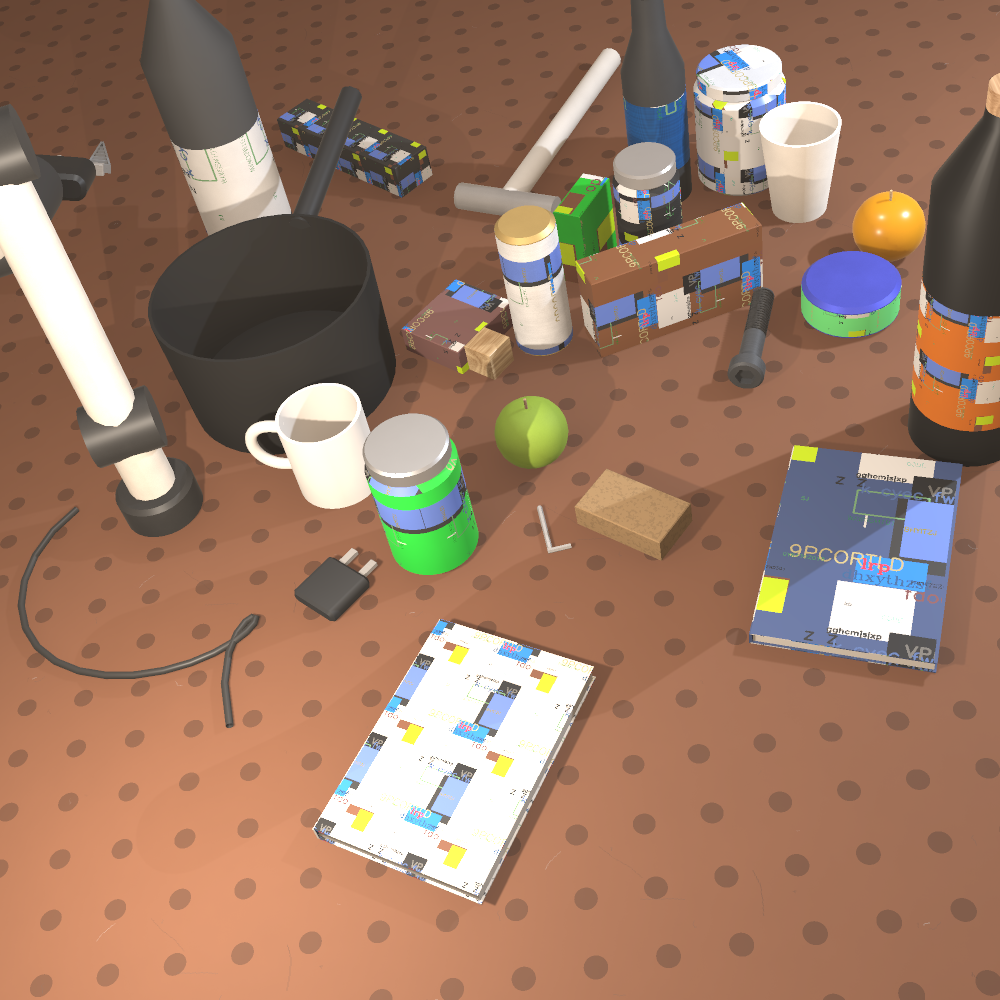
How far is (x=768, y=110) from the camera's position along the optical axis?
1.239 m

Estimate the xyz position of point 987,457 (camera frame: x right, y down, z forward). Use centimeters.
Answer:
(38.1, -3.3, 102.6)

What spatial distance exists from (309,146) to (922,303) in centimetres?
76.7

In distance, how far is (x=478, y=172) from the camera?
55.55 inches

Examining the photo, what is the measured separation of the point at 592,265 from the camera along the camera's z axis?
3.739ft

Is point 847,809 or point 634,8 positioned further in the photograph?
point 634,8

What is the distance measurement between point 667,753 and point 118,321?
0.752 metres

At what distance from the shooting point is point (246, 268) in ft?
4.090

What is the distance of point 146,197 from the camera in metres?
1.483

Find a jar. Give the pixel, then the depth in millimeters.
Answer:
[420,493], 972 millimeters

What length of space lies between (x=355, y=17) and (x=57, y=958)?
123.2 cm

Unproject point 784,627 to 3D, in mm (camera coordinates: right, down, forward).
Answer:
(205, 92, 948)

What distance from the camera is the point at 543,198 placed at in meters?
1.316

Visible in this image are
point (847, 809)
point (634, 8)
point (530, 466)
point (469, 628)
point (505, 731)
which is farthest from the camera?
point (634, 8)

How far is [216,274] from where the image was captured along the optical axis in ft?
4.045

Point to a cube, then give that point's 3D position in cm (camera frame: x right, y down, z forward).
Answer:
(489, 353), at (-0.9, -13.0, 117.0)

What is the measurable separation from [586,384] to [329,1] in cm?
84.2

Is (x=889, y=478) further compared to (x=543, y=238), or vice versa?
(x=543, y=238)

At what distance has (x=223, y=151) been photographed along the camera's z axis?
123.9cm
